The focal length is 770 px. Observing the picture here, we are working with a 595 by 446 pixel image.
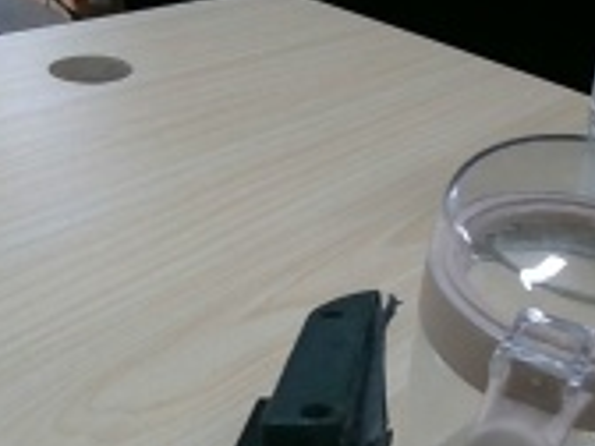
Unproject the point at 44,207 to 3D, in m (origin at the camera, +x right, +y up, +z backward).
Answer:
(-0.110, 0.006, -0.373)

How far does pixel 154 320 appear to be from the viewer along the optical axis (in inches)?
12.00

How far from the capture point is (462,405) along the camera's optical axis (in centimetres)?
17.8

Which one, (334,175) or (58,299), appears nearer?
(58,299)

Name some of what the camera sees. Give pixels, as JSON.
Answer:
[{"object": "clear glass pitcher", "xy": [582, 334]}]

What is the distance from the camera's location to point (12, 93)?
0.480 meters

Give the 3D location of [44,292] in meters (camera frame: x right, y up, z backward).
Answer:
(-0.095, -0.028, -0.318)

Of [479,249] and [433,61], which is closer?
[479,249]

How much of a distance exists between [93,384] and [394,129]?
0.877 ft

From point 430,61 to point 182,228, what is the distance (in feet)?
0.999

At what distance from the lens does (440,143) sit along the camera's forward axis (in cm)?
46.7

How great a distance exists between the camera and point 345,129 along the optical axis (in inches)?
18.62

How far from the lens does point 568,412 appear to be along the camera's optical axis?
0.138 metres

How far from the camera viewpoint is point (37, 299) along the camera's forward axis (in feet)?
1.029

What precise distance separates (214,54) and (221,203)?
0.207 metres

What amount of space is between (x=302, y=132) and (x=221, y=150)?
0.054 metres

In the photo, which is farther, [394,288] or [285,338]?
[394,288]

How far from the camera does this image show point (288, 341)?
29.6cm
